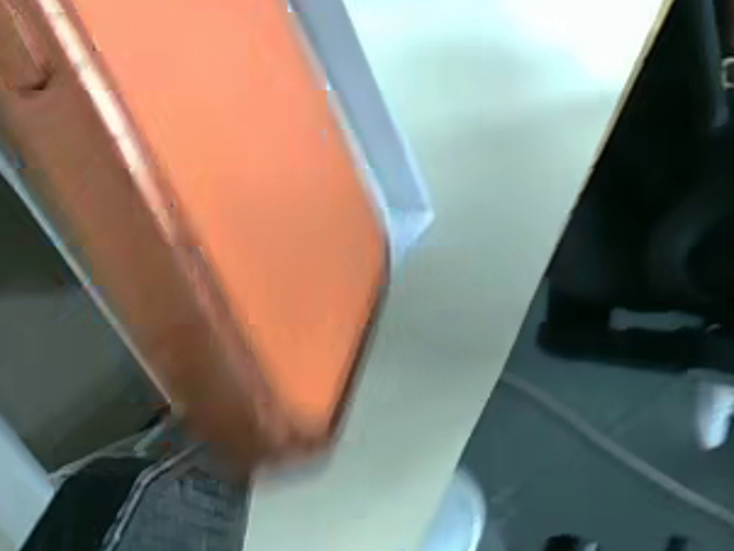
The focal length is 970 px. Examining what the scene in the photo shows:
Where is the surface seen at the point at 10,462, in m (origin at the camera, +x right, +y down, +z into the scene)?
(-0.039, 0.021, 0.109)

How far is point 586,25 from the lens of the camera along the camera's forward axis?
0.274 m

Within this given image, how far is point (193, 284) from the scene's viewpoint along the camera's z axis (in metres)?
0.085

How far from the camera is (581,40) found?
10.70 inches

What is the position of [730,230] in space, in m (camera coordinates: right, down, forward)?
(0.340, -0.043, 0.879)

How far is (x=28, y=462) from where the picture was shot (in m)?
0.111

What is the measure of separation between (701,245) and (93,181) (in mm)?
880

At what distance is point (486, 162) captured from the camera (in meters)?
0.239

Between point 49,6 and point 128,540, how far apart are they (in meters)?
0.040

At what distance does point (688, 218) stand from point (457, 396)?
722 mm

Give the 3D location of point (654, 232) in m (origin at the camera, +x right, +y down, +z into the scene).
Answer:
(0.277, -0.041, 0.914)

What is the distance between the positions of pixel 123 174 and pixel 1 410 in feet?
0.179

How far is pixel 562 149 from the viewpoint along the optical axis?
0.263m

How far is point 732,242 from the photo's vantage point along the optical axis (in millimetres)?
886

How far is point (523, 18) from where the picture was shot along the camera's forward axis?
0.252m

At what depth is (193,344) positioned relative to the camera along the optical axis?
0.286ft
